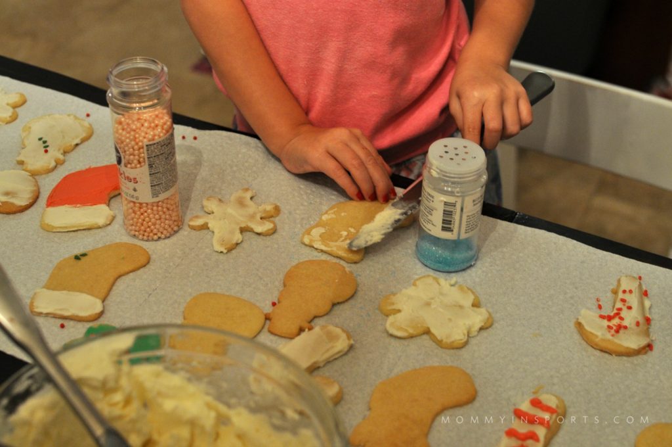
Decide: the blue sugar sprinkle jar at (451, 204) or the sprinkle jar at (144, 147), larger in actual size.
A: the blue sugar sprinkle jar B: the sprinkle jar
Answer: B: the sprinkle jar
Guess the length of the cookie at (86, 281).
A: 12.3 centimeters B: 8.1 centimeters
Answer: B: 8.1 centimeters
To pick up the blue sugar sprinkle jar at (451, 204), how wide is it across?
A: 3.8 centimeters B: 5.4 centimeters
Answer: A: 3.8 centimeters
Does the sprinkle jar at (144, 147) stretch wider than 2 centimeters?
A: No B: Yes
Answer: B: Yes
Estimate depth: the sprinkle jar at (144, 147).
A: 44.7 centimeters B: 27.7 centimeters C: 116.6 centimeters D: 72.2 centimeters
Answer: D: 72.2 centimeters
